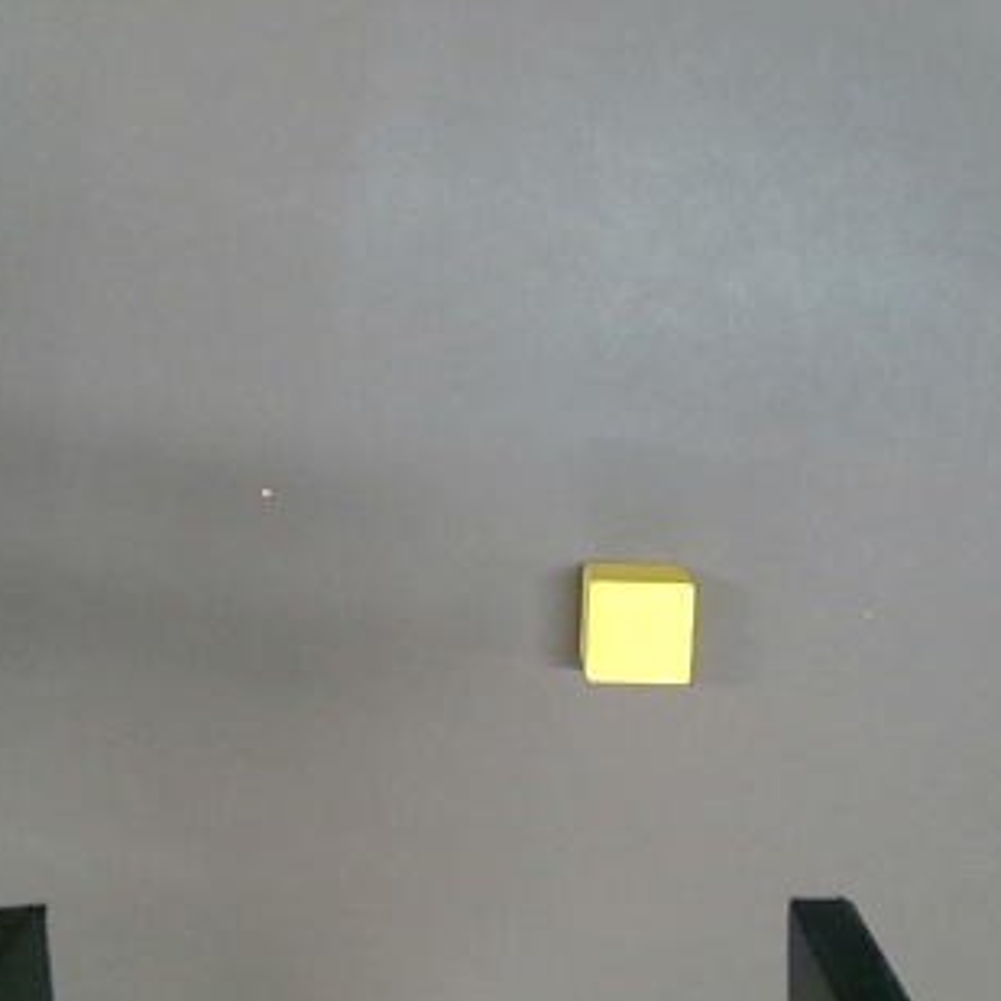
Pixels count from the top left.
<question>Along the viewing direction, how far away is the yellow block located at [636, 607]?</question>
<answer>59.6 cm</answer>
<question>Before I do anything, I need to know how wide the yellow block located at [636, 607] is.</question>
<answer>5.4 cm</answer>
